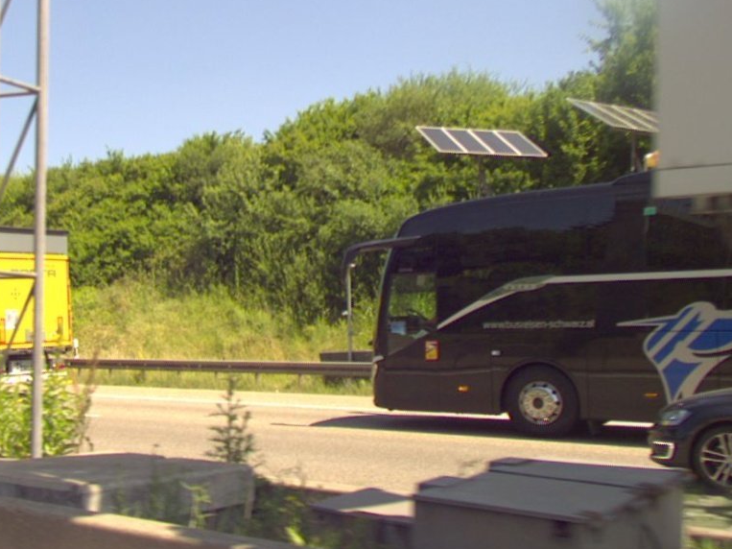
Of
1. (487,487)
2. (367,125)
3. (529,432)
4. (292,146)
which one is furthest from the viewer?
(292,146)

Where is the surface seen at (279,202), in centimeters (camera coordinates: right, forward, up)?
(-299, 3324, 243)

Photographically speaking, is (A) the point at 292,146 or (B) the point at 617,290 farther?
(A) the point at 292,146

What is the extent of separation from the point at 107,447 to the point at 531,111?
21.1m

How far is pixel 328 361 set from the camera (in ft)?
87.7

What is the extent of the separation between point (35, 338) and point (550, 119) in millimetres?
26315

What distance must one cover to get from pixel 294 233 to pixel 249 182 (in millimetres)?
3672

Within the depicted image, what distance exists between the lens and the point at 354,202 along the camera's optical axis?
1205 inches

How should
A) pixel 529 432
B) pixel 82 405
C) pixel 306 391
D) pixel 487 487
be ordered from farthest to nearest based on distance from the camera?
pixel 306 391
pixel 529 432
pixel 487 487
pixel 82 405

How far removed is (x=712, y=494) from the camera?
969 cm

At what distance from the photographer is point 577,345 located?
14.0m

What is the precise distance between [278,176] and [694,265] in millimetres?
23142

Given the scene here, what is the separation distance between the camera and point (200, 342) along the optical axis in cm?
3020

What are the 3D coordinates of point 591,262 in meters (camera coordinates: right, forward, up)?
(2.97, 14.03, 0.14)

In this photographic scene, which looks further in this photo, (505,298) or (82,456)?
(505,298)

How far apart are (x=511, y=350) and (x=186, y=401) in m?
9.04

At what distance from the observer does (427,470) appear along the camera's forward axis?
10929 millimetres

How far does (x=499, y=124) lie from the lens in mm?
30847

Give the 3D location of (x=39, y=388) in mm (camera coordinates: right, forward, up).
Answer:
(-1858, 5256, -633)

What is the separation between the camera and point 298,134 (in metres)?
36.2

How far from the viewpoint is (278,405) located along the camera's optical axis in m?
20.0

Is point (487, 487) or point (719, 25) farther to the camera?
point (487, 487)

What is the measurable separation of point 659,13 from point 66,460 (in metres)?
9.77
